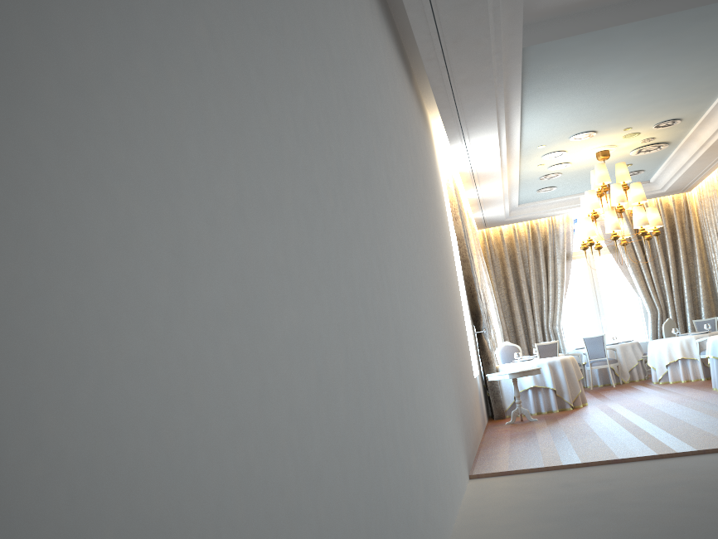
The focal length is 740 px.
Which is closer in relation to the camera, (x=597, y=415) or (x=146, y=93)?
(x=146, y=93)

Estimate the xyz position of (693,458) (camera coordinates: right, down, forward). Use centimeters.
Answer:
(292, 165, 648)

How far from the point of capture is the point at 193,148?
1.67m

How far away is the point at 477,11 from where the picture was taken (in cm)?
647

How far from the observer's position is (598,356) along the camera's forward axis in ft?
50.2

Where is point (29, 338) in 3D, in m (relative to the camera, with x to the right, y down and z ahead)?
(-0.44, 0.09, 0.98)

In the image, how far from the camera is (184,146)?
1.62 m

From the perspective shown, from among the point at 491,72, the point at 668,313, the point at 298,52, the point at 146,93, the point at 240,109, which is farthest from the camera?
the point at 668,313

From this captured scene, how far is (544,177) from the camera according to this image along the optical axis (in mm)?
14599

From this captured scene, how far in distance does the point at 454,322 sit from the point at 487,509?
3224 millimetres

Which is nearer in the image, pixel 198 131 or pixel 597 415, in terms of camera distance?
pixel 198 131

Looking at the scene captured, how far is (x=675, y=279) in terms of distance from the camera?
17.3 m

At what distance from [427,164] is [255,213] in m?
6.73

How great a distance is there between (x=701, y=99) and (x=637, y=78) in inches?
79.8

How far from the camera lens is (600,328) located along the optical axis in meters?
17.9

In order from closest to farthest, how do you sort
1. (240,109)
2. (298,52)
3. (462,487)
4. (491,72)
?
(240,109), (298,52), (462,487), (491,72)

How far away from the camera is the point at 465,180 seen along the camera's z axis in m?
12.8

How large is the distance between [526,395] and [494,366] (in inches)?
26.6

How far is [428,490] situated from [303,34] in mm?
2654

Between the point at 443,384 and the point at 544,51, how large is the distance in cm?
426

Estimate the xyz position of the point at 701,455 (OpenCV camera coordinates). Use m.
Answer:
(3.01, 1.64, 6.55)

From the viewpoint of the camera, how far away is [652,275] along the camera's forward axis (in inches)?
685

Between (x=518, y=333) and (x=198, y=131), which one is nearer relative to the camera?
(x=198, y=131)
